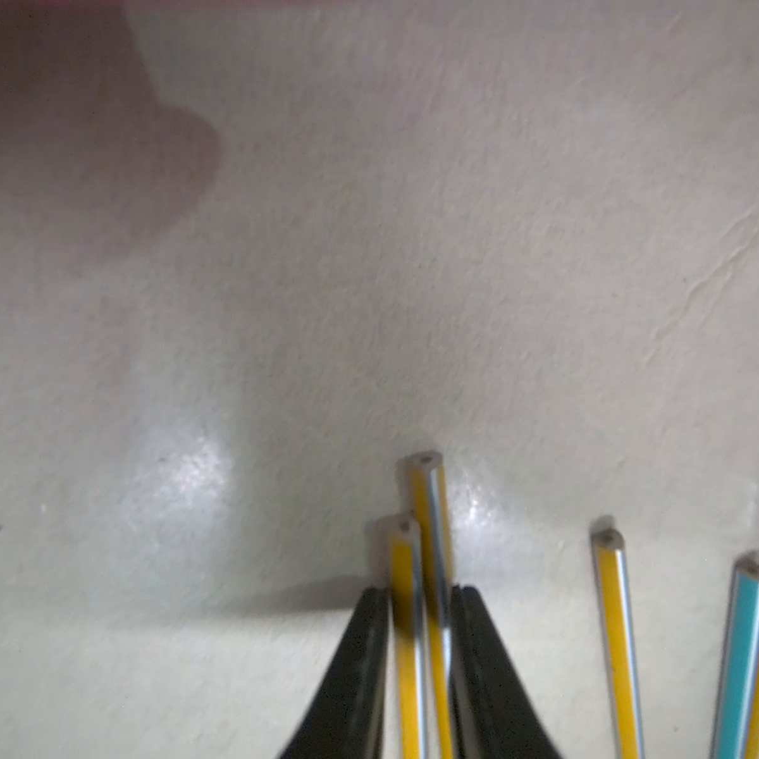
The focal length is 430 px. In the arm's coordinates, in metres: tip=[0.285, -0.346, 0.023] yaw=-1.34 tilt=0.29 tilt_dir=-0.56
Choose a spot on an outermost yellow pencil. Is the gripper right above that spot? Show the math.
Outermost yellow pencil: pixel (428, 494)
Where the gripper would land: (425, 603)
Gap right in the image ≈ 0.001 m
Gap up in the image ≈ 0.025 m
Image right, in the arm's axes = (cos(yaw), sin(yaw)) = (cos(-1.34), sin(-1.34)) = (0.229, -0.973)
Image up, in the arm's axes = (-sin(yaw), cos(yaw)) = (0.973, 0.229)
Move = gap right · image right + gap up · image up = 0.001 · (0.229, -0.973) + 0.025 · (0.973, 0.229) = (0.025, 0.005) m
Goal = tip + move = (0.285, -0.346) + (0.025, 0.005) = (0.310, -0.341) m
Length of the move = √(0.025² + 0.005²) = 0.025 m
Lined up (within 0.02 m)? 0.025 ≥ 0.02, so no
